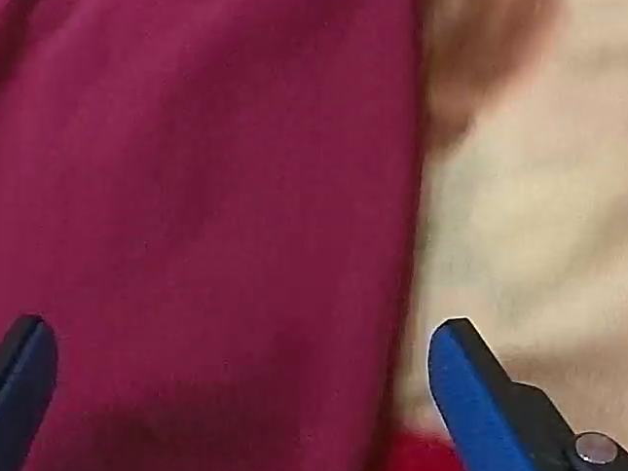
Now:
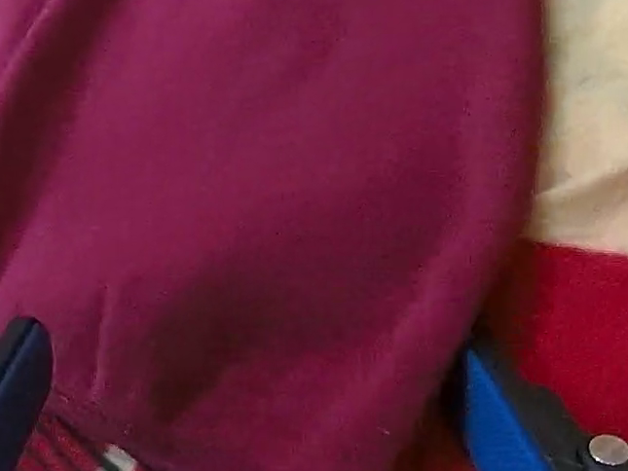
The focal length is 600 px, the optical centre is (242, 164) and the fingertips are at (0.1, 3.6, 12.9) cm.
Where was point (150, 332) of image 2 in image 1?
out of view
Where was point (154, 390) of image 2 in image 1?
out of view
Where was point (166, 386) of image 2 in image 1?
out of view
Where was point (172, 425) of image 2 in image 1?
out of view
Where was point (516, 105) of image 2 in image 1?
[381, 295]
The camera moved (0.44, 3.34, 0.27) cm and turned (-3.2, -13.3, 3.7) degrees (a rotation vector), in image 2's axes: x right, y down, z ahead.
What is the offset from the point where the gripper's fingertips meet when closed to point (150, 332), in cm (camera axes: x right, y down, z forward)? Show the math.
Match in image 1: out of view, so can't triangulate
Estimated depth ≈ 14.0 cm
Right of the camera ≈ -2.2 cm
Down from the camera ≈ 4.1 cm
Offset = (right, down, depth) − fingertips = (-2.2, 4.1, 14.0) − (0.1, 3.6, 12.9) = (-2.3, 0.5, 1.1) cm
Would the fingertips close on that exact spot? maybe
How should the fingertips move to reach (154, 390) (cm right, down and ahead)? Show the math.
Match in image 1: out of view, so can't triangulate
Estimated depth ≈ 13.5 cm
Right of the camera ≈ -2.1 cm
Down from the camera ≈ 5.4 cm
Offset = (right, down, depth) − fingertips = (-2.1, 5.4, 13.5) − (0.1, 3.6, 12.9) = (-2.2, 1.8, 0.6) cm
Would the fingertips close on that exact spot? no
